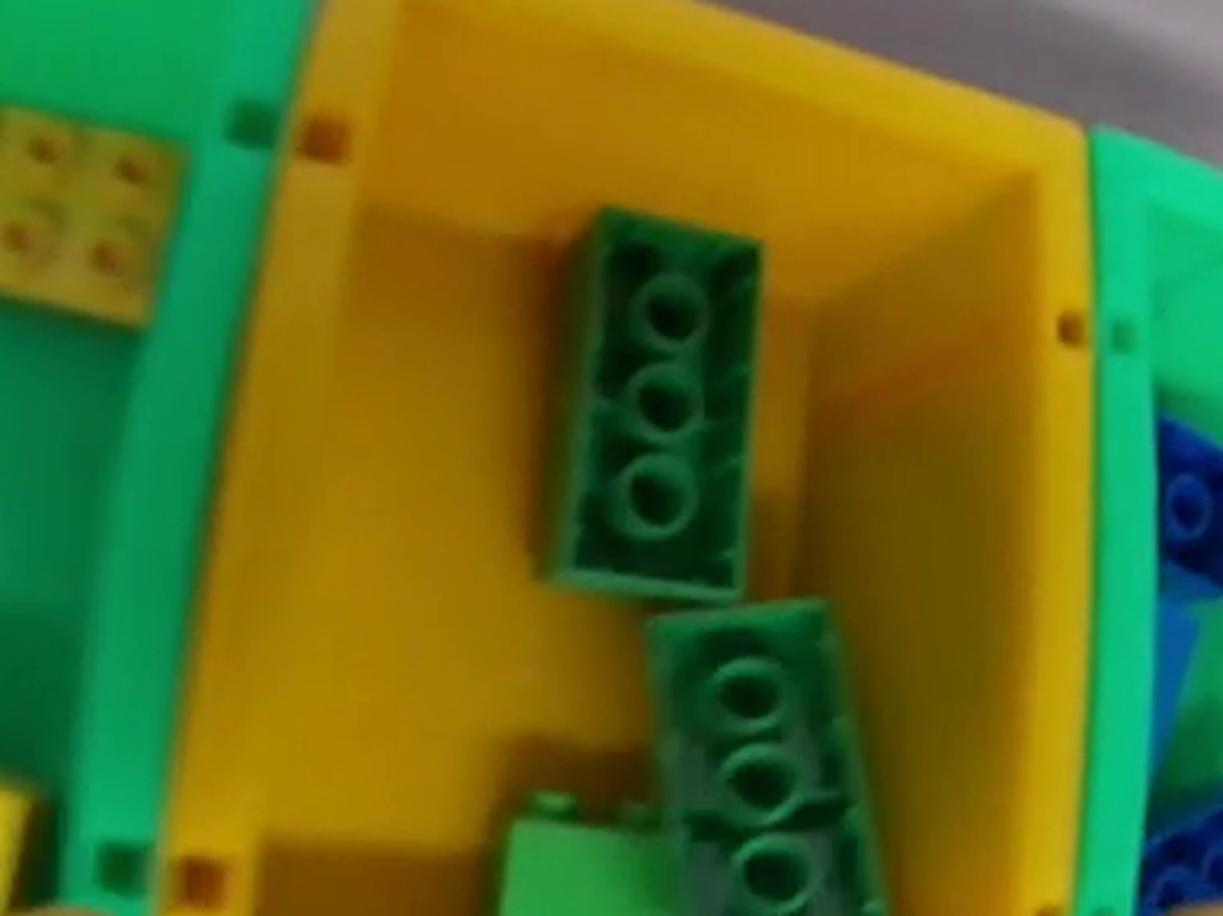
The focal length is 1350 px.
Operator: Standing equally far from each, which of the green lego @ 645,520 or the yellow bin @ 395,680 would call for the shorter focal length to fill the shot?
(A) the green lego
(B) the yellow bin
Robot: (B)
Operator: Which side of centre, right or left, is the only one the part of the yellow bin @ 395,680 is absent from?
(A) right
(B) left
Robot: (A)
Operator: Which one is the better candidate to be covered up by placing the other over it, the yellow bin @ 395,680 or the green lego @ 645,520?
(A) the green lego
(B) the yellow bin
Robot: (A)
